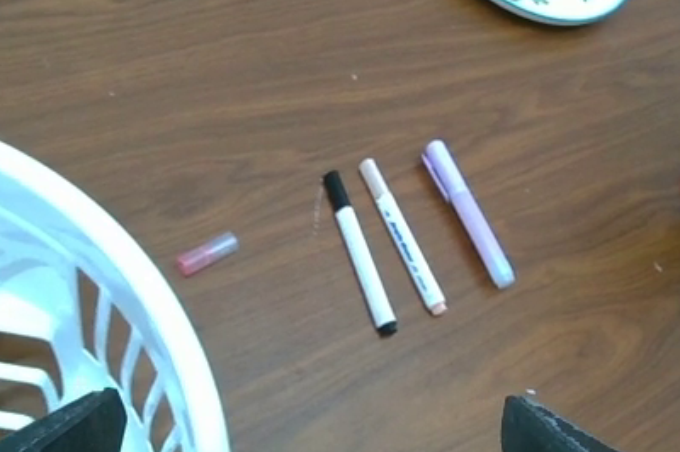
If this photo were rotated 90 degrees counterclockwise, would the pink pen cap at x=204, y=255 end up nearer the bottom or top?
Bottom.

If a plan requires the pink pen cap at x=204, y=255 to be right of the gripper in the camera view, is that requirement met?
No.

